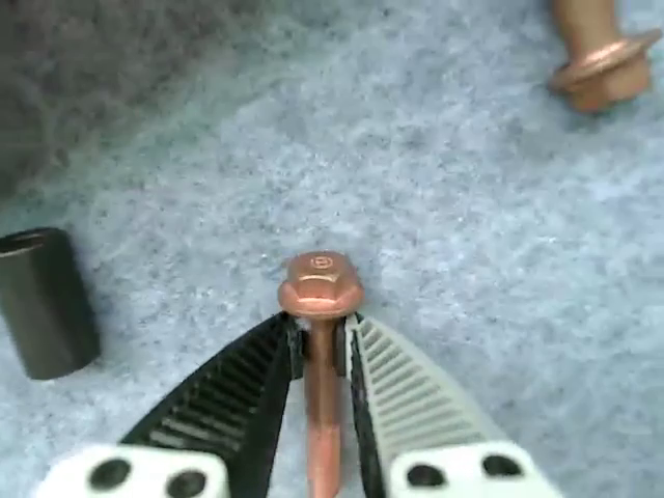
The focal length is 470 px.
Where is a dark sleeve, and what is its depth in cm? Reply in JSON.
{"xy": [47, 301], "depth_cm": 11.5}
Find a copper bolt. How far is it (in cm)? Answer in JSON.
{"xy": [323, 353], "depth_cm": 12.0}
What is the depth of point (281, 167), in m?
0.11
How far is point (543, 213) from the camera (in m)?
0.12
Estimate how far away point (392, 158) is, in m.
0.11
